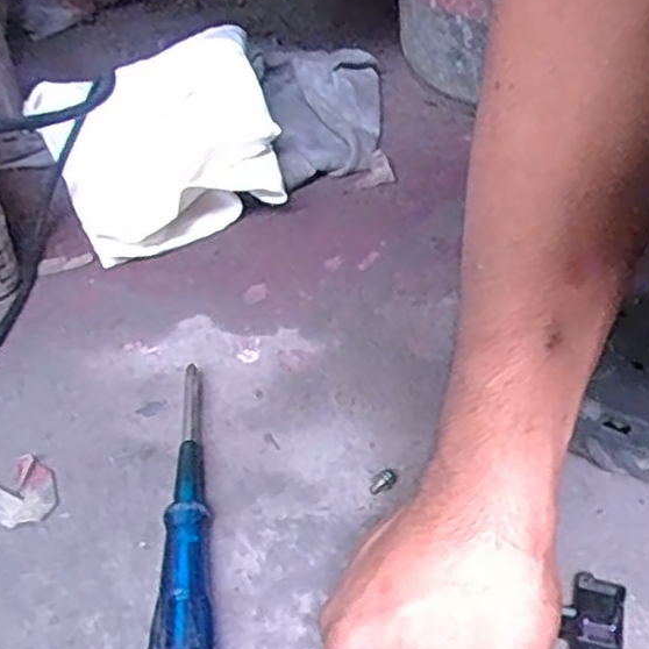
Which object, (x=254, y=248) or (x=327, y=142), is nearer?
(x=254, y=248)

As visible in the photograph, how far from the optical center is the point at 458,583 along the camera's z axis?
26.8cm

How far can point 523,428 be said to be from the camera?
272 millimetres

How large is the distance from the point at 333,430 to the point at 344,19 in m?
0.517

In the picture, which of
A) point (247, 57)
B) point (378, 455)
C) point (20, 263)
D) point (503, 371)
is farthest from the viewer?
point (247, 57)

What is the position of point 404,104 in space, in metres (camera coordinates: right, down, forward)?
(0.067, -0.184, 0.667)

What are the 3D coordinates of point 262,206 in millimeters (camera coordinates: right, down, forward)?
(-44, -83, 562)

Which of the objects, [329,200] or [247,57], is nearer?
[329,200]

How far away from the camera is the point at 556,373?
27.5 cm

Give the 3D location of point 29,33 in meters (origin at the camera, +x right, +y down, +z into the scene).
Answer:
(-0.276, -0.272, 0.749)

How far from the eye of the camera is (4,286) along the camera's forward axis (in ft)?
1.701

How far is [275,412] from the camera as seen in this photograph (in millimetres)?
446

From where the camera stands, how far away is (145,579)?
1.253 ft

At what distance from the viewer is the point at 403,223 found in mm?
554

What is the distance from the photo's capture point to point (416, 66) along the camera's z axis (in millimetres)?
667

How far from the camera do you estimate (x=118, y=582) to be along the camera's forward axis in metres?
0.383

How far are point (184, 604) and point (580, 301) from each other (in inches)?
8.16

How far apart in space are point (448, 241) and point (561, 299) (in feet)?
0.864

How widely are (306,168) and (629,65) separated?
13.28 inches

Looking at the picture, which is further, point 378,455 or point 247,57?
point 247,57

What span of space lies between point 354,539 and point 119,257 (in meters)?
0.255

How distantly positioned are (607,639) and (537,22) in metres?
0.256

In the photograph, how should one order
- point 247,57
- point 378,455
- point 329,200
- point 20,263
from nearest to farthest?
point 378,455 → point 20,263 → point 329,200 → point 247,57
